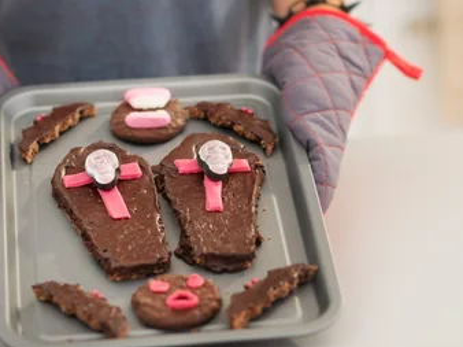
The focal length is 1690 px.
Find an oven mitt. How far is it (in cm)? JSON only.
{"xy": [325, 82], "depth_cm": 133.6}
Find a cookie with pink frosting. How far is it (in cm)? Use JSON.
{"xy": [177, 302], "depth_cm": 113.5}
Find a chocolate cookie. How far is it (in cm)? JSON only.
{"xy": [214, 200], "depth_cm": 122.2}
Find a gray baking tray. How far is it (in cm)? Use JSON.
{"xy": [69, 259], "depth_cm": 119.4}
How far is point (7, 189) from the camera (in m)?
1.26
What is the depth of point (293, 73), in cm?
134.3
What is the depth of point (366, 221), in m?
1.29
